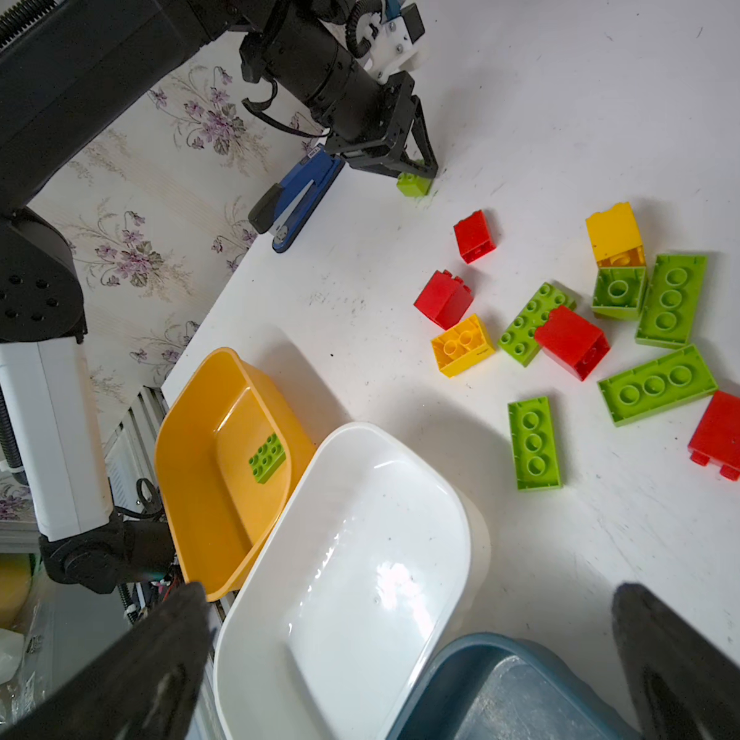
Query: If you're looking at the hollow yellow brick at pixel (463, 345) in the image and want to look at the long green brick at pixel (668, 381) next, which way do you shift your gaze, left or right? Return JSON.
Result: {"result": "right"}
Query: Dragging a cursor across the photo from the right edge to the left edge, which would it pass first, the hollow yellow brick at pixel (463, 345) or the long green brick at pixel (668, 381)? Return JSON.
Result: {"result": "the long green brick"}
